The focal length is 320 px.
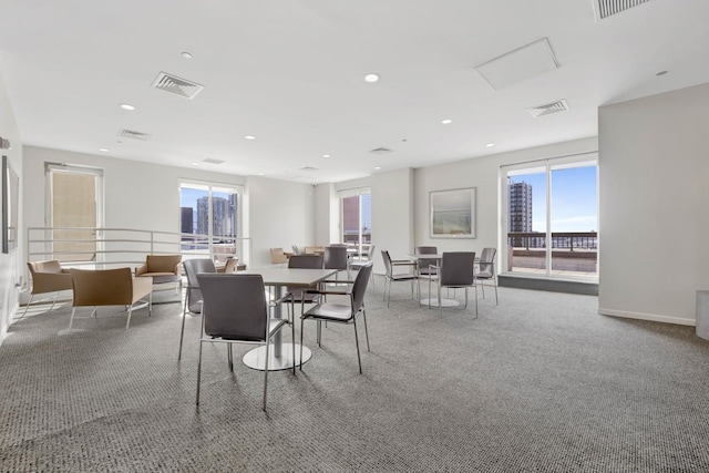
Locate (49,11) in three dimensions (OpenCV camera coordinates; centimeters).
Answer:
(-224, -165, 236)

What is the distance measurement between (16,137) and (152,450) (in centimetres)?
555

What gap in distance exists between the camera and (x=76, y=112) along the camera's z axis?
4293 mm

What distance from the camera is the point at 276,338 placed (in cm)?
276

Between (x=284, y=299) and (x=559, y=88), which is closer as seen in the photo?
(x=284, y=299)

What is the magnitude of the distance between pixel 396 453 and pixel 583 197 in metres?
6.29

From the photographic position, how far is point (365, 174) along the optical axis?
903 cm

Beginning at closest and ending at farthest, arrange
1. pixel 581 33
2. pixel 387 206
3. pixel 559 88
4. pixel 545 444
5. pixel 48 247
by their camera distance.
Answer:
pixel 545 444 → pixel 581 33 → pixel 559 88 → pixel 48 247 → pixel 387 206

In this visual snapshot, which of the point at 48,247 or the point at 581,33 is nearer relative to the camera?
the point at 581,33

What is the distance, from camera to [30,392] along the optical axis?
7.37 ft

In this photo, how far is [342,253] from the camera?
5098 millimetres

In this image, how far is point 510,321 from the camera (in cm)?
400

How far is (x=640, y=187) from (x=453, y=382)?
3.74 metres

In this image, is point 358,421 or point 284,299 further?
point 284,299

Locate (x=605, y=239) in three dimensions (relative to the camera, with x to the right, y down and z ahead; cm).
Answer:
(334, 4, 429)

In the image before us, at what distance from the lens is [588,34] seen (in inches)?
106

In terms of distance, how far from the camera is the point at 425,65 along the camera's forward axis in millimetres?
3168

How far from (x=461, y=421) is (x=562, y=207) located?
19.0 feet

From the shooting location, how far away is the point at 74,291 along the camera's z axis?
140 inches

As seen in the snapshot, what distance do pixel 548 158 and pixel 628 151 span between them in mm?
2103

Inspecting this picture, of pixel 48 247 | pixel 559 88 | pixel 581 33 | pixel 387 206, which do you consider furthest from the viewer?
pixel 387 206

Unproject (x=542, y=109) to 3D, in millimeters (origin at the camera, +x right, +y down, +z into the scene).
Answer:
(2530, -1717, 4336)

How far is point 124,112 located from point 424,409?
16.4ft
